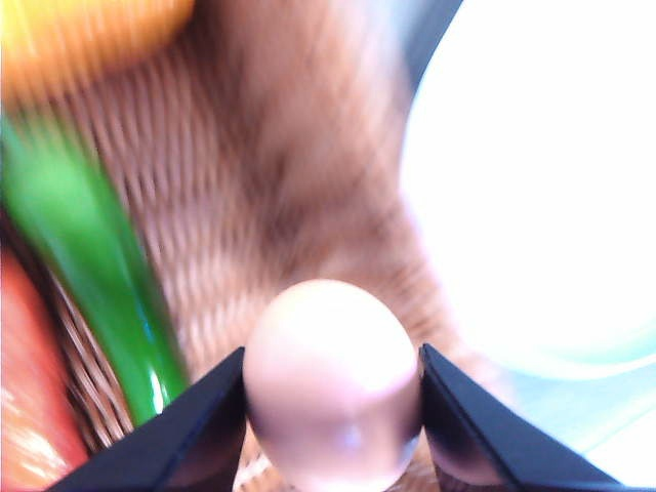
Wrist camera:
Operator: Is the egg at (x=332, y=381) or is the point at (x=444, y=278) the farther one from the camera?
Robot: the point at (x=444, y=278)
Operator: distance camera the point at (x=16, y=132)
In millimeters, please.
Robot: roughly 152 mm
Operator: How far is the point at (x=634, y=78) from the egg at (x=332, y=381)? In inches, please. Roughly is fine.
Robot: roughly 10 in
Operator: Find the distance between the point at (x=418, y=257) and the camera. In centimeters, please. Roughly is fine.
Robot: roughly 16 cm
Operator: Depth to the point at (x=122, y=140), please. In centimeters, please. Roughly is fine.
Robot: roughly 18 cm
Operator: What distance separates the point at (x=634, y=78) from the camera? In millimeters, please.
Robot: roughly 248 mm
